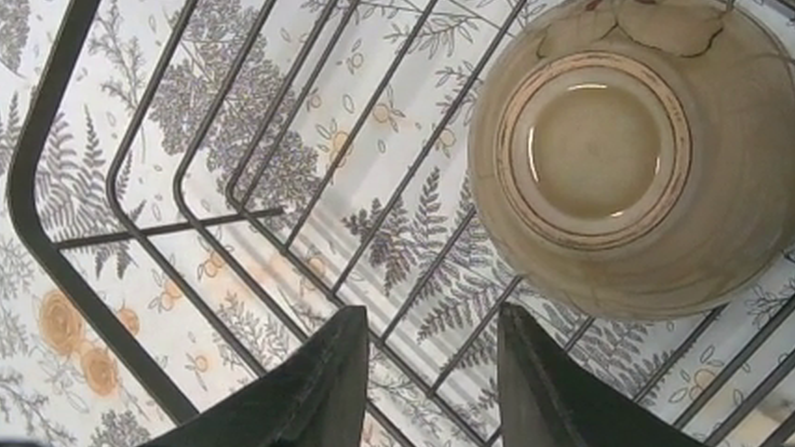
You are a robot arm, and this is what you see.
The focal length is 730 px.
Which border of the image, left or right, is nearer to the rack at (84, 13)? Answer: Left
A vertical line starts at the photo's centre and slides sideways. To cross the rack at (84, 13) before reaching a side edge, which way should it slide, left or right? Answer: Left
